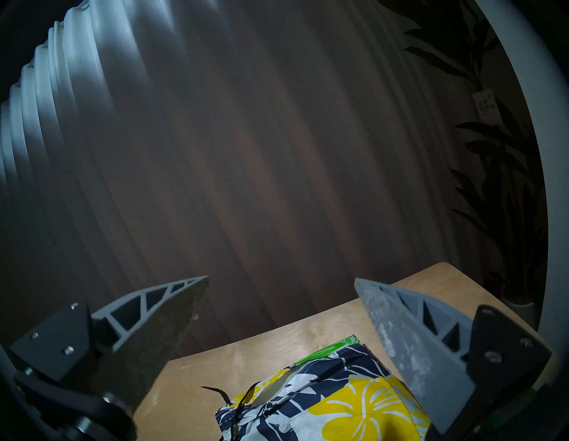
* **the pants at x=332, y=406 observed depth (m):** 0.213
* **the point at x=257, y=235 → the pants at x=332, y=406 length (m):** 0.805
* **the point at x=94, y=271 camera range (m):** 1.094
* **the point at x=411, y=94 range from camera (m):** 0.825
* **range to the point at x=359, y=147 (m):** 0.882
* **lens-to-point at x=338, y=211 distance (m):** 0.939
* **the point at x=257, y=235 compared to the point at x=314, y=106, nearer:** point at x=314, y=106
